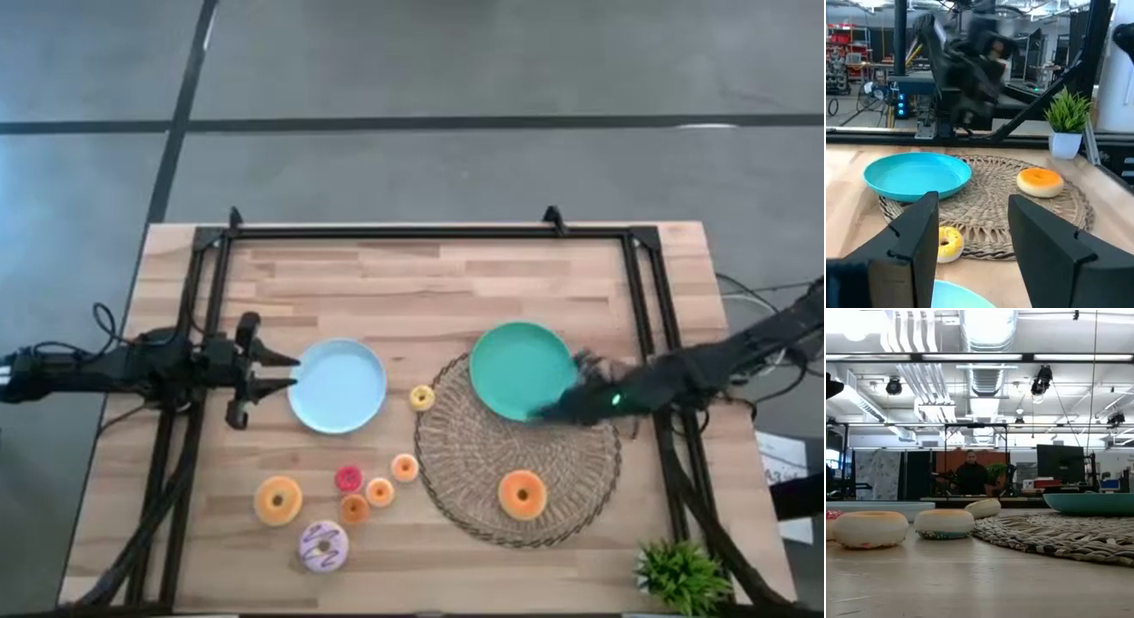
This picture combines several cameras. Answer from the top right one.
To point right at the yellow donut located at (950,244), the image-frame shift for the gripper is down.
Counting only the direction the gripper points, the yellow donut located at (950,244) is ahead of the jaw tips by 7 inches.
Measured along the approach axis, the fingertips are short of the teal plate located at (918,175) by 14 inches.
